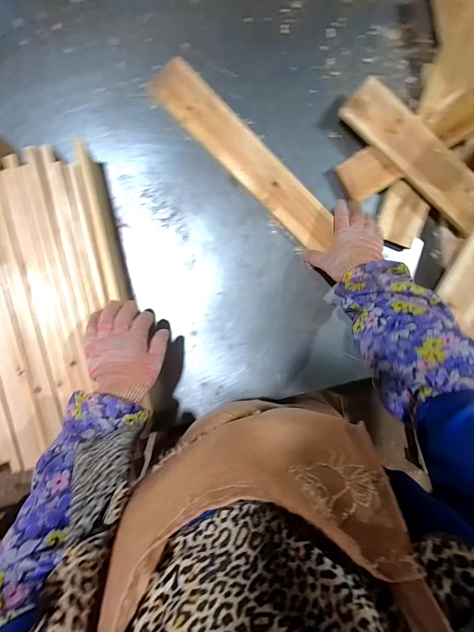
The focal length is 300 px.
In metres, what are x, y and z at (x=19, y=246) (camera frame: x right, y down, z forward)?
(-0.333, -0.106, 0.463)

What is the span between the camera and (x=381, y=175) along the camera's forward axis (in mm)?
559

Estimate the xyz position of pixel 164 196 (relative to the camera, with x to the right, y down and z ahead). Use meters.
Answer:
(-0.133, -0.219, 0.556)

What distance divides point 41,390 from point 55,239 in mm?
237

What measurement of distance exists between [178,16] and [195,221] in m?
0.352

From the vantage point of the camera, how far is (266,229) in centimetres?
58.7

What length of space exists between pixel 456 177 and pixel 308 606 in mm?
651

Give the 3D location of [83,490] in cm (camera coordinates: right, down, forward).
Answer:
(-13.2, 15.0, 26.1)

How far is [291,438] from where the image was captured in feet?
0.829

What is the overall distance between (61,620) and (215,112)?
645 millimetres

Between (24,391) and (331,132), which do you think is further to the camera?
(331,132)

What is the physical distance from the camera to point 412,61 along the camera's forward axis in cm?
57.6

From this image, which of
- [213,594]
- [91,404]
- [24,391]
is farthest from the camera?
[24,391]

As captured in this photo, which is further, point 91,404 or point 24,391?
point 24,391

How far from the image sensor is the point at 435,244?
0.607 m

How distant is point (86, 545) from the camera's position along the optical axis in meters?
0.205

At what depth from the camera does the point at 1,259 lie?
0.460m

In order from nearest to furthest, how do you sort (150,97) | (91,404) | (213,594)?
(213,594), (91,404), (150,97)

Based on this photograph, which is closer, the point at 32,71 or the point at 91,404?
the point at 91,404

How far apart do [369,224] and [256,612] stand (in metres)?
0.540

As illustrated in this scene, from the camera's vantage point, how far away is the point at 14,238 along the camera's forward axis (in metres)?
0.461

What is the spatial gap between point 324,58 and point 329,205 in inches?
10.62

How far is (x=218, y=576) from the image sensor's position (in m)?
0.179
